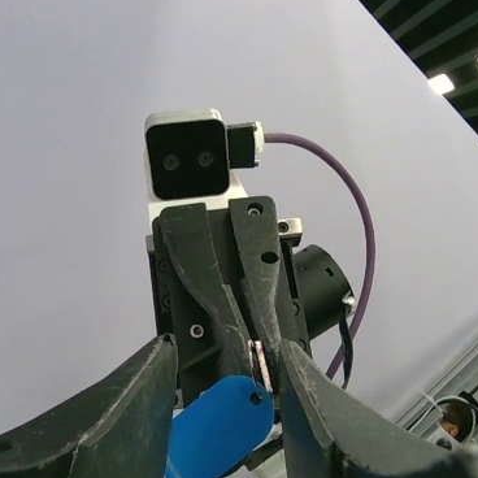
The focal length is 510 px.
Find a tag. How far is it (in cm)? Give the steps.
Location: (225, 424)
Endpoints: (183, 409), (231, 468)
Size in pixels = √((231 - 183)² + (468 - 409)²) = 76 px
True size ≈ 2.2 cm
Depth = focal length · true size / size in pixels = 510 · 2.2 / 76 = 14.8 cm
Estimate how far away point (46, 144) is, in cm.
69.7
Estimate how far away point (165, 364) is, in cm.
12.7
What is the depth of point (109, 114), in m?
0.700
